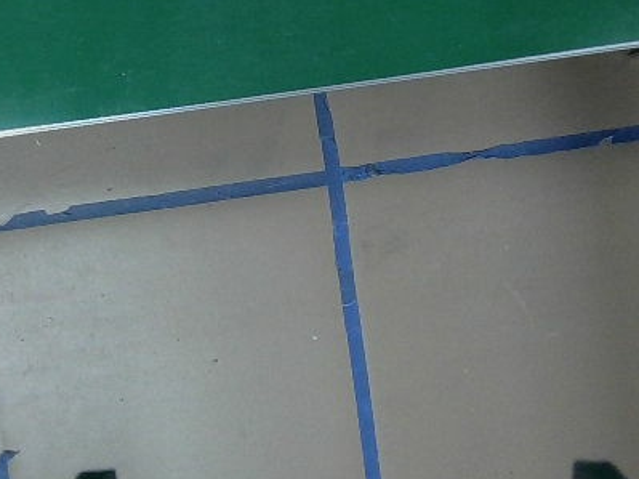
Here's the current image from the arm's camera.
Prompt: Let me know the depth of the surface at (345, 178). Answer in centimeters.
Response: 48.7cm

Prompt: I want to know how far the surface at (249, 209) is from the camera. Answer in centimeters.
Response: 48.6cm

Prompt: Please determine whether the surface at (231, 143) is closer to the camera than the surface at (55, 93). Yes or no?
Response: No

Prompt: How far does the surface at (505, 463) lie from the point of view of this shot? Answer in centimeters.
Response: 50.8cm

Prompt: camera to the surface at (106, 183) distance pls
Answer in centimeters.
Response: 48.1cm

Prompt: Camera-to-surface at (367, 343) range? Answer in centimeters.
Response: 49.8cm

